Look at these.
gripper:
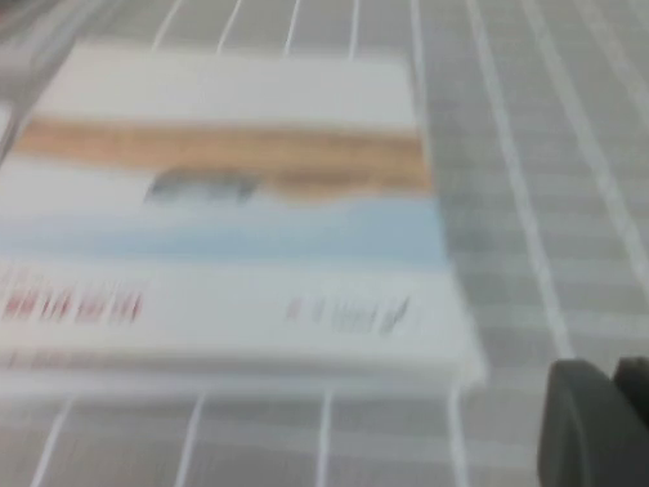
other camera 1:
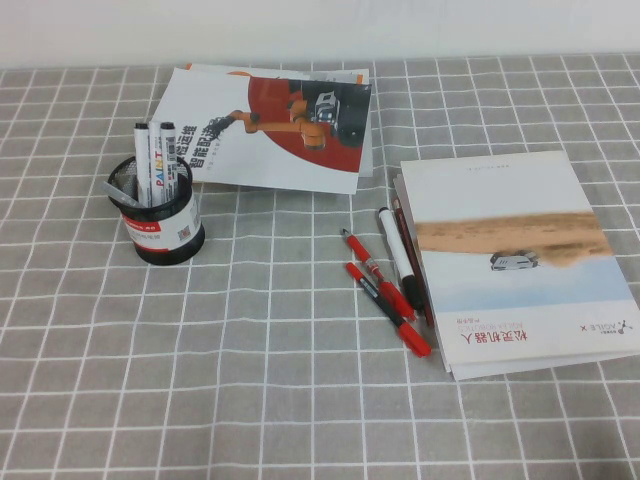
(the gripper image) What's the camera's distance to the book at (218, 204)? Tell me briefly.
36.4 centimetres or so.

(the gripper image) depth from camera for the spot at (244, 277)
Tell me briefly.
32.0 centimetres, roughly.

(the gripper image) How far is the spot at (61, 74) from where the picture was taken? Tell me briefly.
47.9 centimetres or so.

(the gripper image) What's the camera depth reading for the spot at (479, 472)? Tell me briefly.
I'd estimate 26.9 centimetres.

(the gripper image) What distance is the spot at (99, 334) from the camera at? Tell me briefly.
Close to 29.0 centimetres.

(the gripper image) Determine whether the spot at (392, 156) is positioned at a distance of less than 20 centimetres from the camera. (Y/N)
N.

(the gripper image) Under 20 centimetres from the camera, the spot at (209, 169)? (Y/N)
N.

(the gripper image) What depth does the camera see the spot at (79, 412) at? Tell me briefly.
About 28.6 centimetres from the camera.

